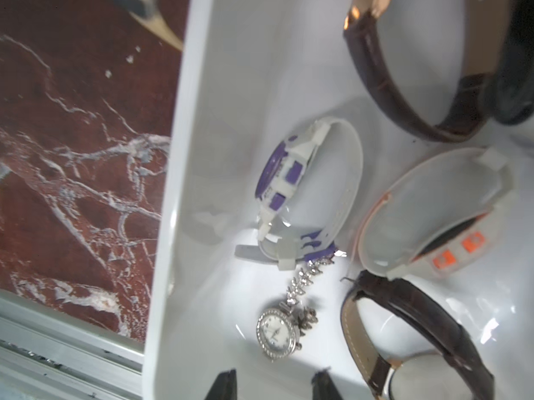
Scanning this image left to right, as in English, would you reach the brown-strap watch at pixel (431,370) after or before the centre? after
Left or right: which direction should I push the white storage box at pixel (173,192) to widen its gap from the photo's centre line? left
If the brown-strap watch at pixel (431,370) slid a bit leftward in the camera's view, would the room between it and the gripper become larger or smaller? smaller
